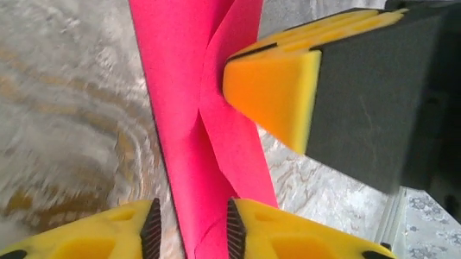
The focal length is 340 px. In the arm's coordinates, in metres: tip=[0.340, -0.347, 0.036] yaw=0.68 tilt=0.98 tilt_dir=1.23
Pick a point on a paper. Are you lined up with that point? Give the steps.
Paper: at (185, 55)
Where the gripper would land if it went straight down: (142, 202)
Offset right in the picture ≈ 0.017 m
Offset up in the picture ≈ 0.047 m
Picture right, in the arm's axes = (cos(yaw), sin(yaw)) = (cos(0.68), sin(0.68)) = (0.778, 0.629)
Picture up, in the arm's axes = (-sin(yaw), cos(yaw)) = (-0.629, 0.778)
Move = offset right × picture right + offset up × picture up = 0.017 × (0.778, 0.629) + 0.047 × (-0.629, 0.778) = (-0.016, 0.047) m
New position = tip + move = (0.340, -0.347) + (-0.016, 0.047) = (0.324, -0.300) m
Distance to move = √((-0.016)² + 0.047²) = 0.050 m
Lined up (within 0.02 m)? 0.050 ≥ 0.02, so no
